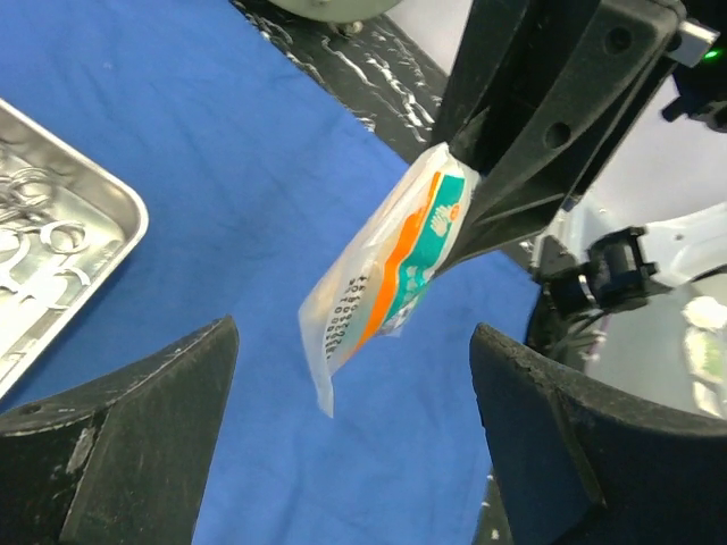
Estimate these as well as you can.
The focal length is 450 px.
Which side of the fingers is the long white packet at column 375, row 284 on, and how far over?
right by 0.3 inches
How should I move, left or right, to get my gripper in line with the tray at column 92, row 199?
left
